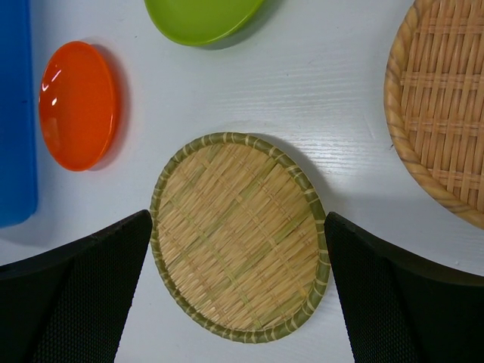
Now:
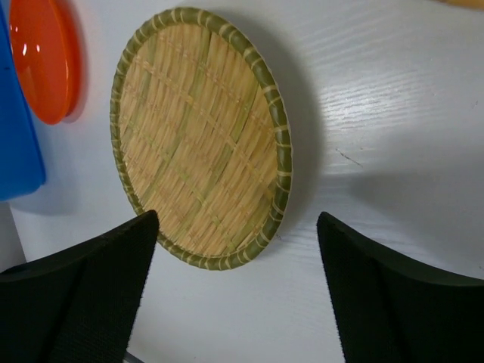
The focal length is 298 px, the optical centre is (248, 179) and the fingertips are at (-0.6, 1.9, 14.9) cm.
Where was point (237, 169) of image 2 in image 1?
[273, 264]
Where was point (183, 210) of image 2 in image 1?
[211, 283]
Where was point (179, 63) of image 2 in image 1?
[237, 170]
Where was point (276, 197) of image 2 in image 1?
[310, 296]
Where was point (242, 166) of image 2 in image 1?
[279, 263]
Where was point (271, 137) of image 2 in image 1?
[314, 252]
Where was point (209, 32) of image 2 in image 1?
[275, 163]
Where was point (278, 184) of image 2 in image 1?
[315, 288]
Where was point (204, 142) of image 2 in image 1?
[244, 233]
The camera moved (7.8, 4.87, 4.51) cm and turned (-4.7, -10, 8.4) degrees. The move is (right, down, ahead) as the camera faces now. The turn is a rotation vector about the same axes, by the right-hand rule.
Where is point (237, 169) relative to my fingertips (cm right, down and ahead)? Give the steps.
In image 1: (273, 264)
Lens distortion: small
With the camera's turn undone = (273, 264) rotated by (4.7, 10, -8.4) degrees = (336, 232)
Disparity in x = 336 - 237 = 99 px
Pixels from centre = 336 - 248 = 88 px
Depth = (focal length * move right - pixels from centre * move ahead) / disparity = (298 * 7.8 - 88 * 4.51) / 99 = (2324.4 - 396.88) / 99 = 1927.52 / 99 = 19.5 cm
Right of the camera = (x - centre x) * depth / focal length = (237 - 248) * 19.5 / 298 = -0.7 cm
Down from the camera = (y - centre y) * depth / focal length = (169 - 179) * 19.5 / 298 = -0.7 cm
From the fingertips = (right, down, depth) - fingertips = (-0.7, -0.7, 19.5) - (-0.6, 1.9, 14.9) = (-0.1, -2.6, 4.6) cm
Would closing now pinch that exact spot? no
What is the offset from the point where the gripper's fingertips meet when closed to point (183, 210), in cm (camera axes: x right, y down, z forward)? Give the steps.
In image 1: (211, 283)
Lens distortion: small
With the camera's turn undone = (211, 283) rotated by (4.7, 10, -8.4) degrees = (277, 257)
Disparity in x = 277 - 183 = 94 px
Pixels from centre = 277 - 248 = 29 px
Depth = (focal length * move right - pixels from centre * move ahead) / disparity = (298 * 7.8 - 29 * 4.51) / 94 = (2324.4 - 130.79) / 94 = 2193.61 / 94 = 23.3 cm
Right of the camera = (x - centre x) * depth / focal length = (183 - 248) * 23.3 / 298 = -5.1 cm
Down from the camera = (y - centre y) * depth / focal length = (210 - 179) * 23.3 / 298 = 2.4 cm
From the fingertips = (right, down, depth) - fingertips = (-5.1, 2.4, 23.3) - (-0.6, 1.9, 14.9) = (-4.5, 0.5, 8.4) cm
Would closing now pinch that exact spot? no
